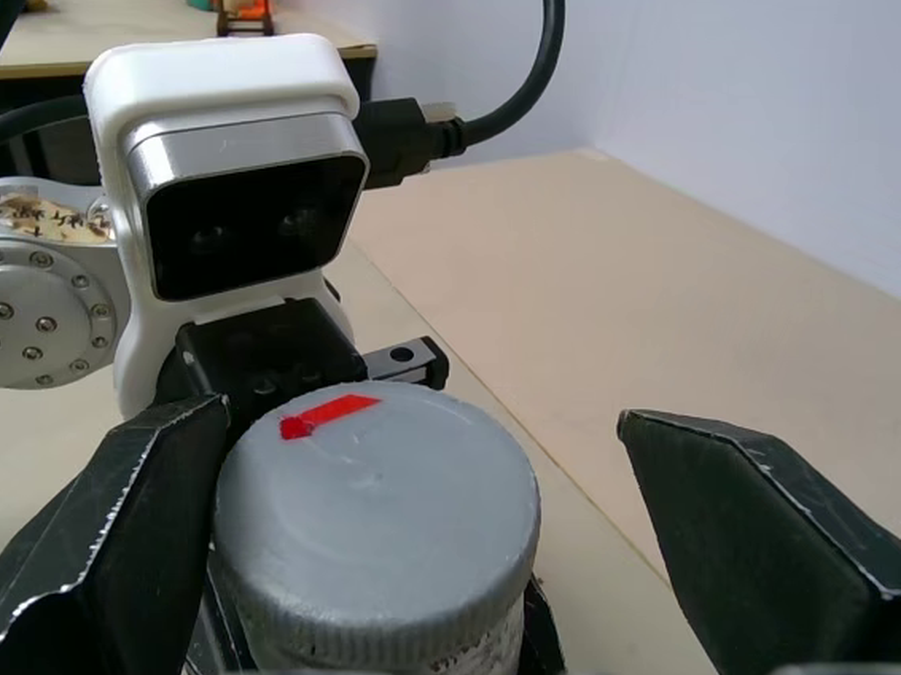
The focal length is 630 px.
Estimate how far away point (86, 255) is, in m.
0.171
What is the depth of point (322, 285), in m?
0.146
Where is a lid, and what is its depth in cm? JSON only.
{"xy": [368, 516], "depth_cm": 8.3}
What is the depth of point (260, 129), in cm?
10.1
